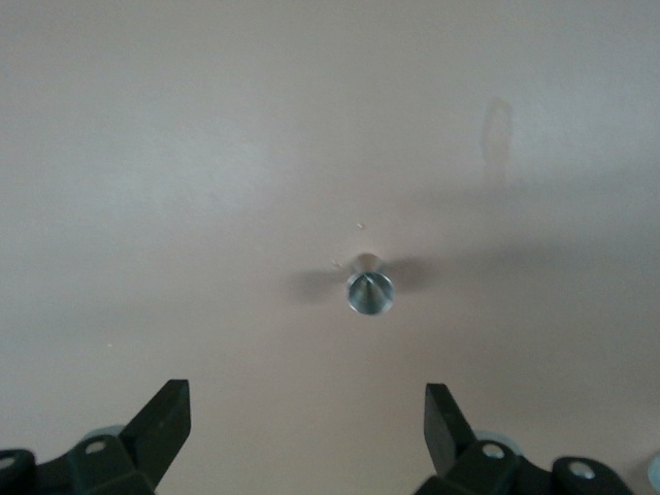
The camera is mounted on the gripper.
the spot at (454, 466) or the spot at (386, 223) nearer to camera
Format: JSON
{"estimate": "spot at (454, 466)"}
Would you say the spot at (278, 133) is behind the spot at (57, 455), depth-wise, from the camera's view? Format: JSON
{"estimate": false}
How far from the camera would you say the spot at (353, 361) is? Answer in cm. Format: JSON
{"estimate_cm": 55.1}
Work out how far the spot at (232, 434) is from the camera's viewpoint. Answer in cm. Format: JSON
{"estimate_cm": 57.7}
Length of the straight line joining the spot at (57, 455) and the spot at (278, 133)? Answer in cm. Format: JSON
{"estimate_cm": 57.7}
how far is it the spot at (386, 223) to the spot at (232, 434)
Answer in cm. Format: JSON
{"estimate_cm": 37.5}
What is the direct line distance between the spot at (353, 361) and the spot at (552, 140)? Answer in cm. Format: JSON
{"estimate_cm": 38.3}
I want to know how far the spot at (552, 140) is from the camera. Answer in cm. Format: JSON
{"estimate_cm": 49.2}
